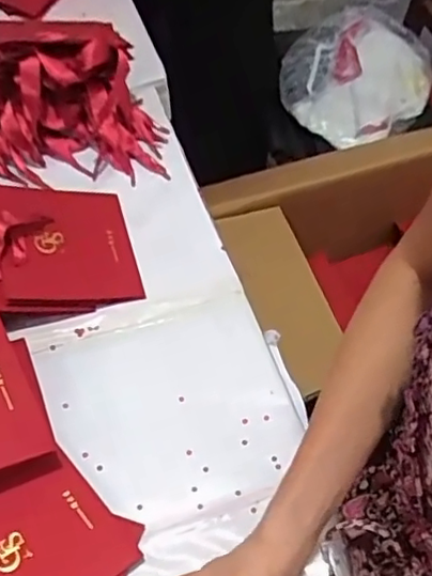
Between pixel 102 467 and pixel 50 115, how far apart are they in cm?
40.0

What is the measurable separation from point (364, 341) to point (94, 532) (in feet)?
0.92

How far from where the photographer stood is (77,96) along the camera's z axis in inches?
30.79

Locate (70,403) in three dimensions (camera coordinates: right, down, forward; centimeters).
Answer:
(-14.1, 11.5, 61.2)

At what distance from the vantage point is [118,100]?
758 millimetres

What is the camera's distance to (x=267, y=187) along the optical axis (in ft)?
3.50

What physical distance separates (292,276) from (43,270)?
50.8 cm

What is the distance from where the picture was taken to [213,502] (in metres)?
0.55

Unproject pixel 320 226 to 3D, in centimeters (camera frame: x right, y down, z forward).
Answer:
(16.9, -8.8, 109.0)

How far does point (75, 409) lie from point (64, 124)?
33.4cm

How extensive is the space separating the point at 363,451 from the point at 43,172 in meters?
0.51

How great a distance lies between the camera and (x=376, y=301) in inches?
18.18

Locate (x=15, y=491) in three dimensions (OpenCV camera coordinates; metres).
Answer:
(-0.176, 0.180, 0.538)

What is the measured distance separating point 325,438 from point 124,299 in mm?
300

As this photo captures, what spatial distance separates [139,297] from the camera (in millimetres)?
677

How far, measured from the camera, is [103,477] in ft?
1.86

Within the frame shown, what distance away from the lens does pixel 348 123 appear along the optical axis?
127.7 cm

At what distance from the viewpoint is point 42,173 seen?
2.566ft
